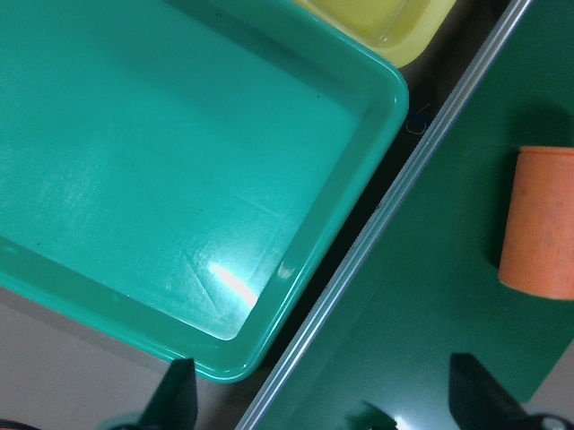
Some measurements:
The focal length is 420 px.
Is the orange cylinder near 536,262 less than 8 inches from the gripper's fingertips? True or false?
true

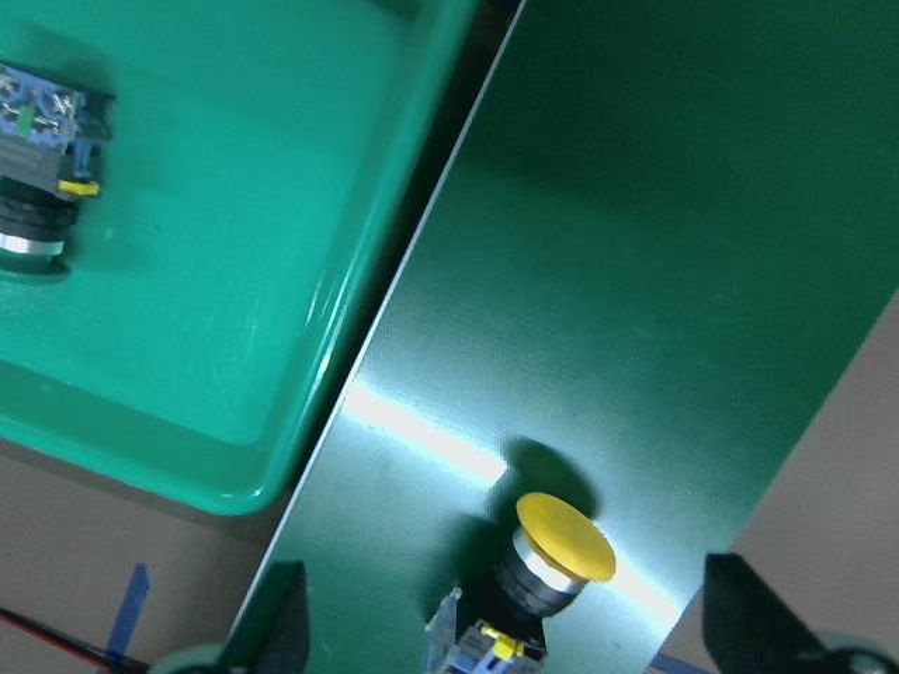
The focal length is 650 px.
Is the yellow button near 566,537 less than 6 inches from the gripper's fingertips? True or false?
true

